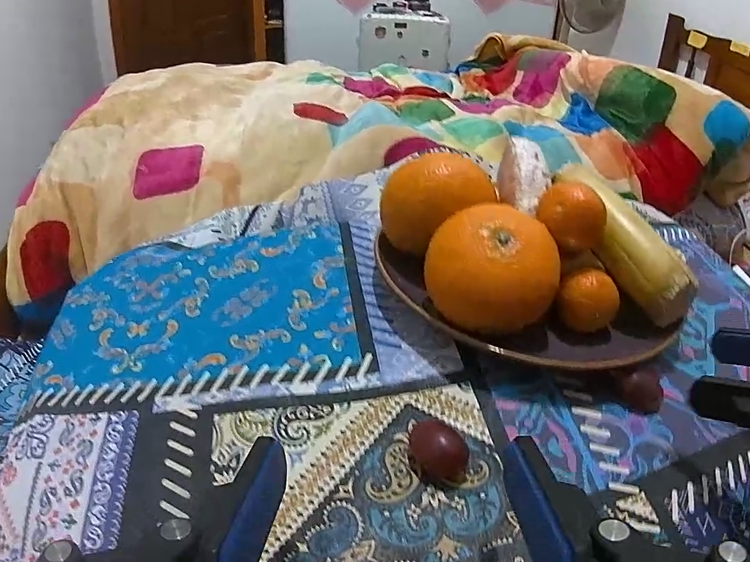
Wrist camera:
true width of the small dark red fruit at column 439, row 451: 0.022 m.
the brown plate at column 634, row 340 distance from viewpoint: 0.199 m.
the colourful blanket at column 175, row 147 distance from viewpoint: 0.455 m.
